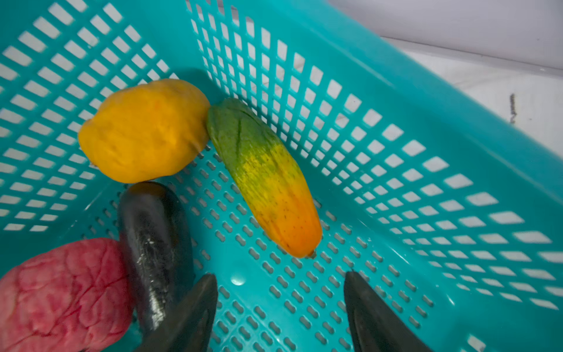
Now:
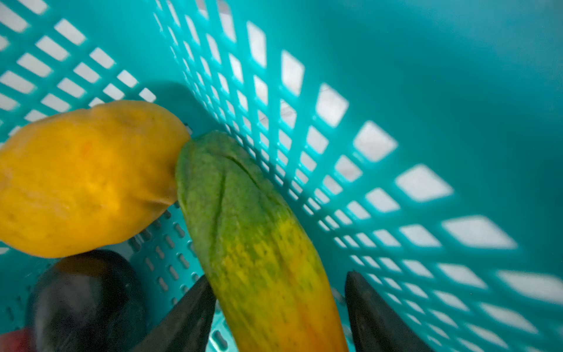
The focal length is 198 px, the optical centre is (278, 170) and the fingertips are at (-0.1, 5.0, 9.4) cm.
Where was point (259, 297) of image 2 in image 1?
[265, 181]
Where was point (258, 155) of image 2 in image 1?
[258, 112]
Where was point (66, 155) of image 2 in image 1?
[146, 108]
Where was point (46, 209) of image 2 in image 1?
[134, 142]
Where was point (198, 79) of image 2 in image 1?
[218, 62]
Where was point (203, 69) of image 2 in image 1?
[225, 54]
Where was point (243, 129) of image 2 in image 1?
[250, 92]
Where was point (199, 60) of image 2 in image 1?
[224, 48]
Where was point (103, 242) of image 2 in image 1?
[163, 171]
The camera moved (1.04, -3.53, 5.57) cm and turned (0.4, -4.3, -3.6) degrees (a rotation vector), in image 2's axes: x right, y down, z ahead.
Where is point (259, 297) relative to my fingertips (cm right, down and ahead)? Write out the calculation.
In image 1: (265, 181)
Lens distortion: small
With the camera's turn undone = (265, 181) rotated by (-0.4, 4.3, 3.6) degrees = (279, 182)
Disparity in y = 182 - 297 = -115 px
Pixels from centre = 182 - 170 = 12 px
Depth = (focal length * move down - pixels from centre * move ahead) / disparity = (198 * (-3.53) - 12 * 5.57) / (-115) = (-698.94 - 66.84) / (-115) = -765.78 / (-115) = 6.7 cm
Right of the camera ~ -0.6 cm
Down from the camera ~ 4.0 cm
From the fingertips = (right, down, depth) - fingertips = (-0.6, 4.0, 6.7) - (-0.1, 5.0, 9.4) = (-0.5, -1.0, -2.7) cm
If I closed now, would that point be between the fingertips? no
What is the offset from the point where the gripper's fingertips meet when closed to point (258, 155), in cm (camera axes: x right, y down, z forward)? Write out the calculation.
In image 1: (258, 112)
Lens distortion: small, but non-square pixels can throw off triangulation
Depth ~ 10.6 cm
Right of the camera = (x - centre x) * depth / focal length = (258 - 278) * 10.6 / 198 = -1.1 cm
Down from the camera = (y - centre y) * depth / focal length = (155 - 170) * 10.6 / 198 = -0.8 cm
From the fingertips = (right, down, depth) - fingertips = (-1.1, -0.8, 10.6) - (-0.1, 5.0, 9.4) = (-1.0, -5.8, 1.2) cm
If I closed now, would that point be between the fingertips? no
